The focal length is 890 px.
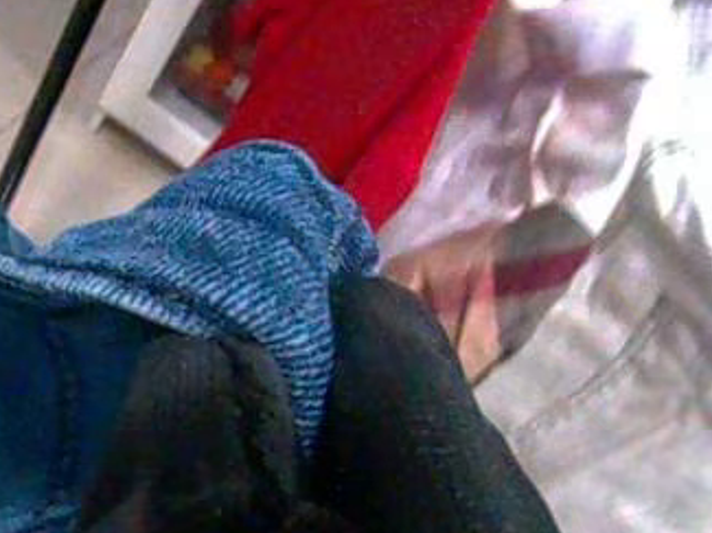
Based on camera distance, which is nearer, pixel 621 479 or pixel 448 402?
pixel 448 402

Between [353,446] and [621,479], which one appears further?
[621,479]

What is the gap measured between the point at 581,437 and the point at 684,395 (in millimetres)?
52

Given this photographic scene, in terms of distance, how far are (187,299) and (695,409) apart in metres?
0.37

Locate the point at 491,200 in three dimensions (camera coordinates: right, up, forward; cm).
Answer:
(6.2, 3.1, 43.2)

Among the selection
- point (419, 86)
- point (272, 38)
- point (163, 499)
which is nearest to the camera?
point (163, 499)

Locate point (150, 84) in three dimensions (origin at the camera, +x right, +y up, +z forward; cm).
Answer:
(-29.0, 25.7, 122.3)

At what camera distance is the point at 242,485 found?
0.206 feet

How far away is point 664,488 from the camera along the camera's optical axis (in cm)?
41.2

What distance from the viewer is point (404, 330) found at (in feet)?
0.26

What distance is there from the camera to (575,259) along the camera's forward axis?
15.89 inches

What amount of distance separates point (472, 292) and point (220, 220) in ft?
1.14

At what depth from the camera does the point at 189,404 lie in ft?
0.22

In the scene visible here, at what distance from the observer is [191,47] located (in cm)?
123.6

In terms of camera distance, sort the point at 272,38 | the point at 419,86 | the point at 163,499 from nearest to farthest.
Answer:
the point at 163,499 → the point at 419,86 → the point at 272,38

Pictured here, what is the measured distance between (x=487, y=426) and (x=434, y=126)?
0.33 m

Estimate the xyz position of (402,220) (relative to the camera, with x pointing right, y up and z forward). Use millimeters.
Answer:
(22, 23, 456)

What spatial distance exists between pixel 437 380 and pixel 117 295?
32 mm

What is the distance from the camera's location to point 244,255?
3.26 inches

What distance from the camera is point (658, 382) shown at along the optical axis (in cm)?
43.0

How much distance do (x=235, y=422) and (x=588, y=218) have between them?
347 mm

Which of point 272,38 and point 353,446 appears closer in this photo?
point 353,446

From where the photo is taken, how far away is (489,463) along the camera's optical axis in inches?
2.67
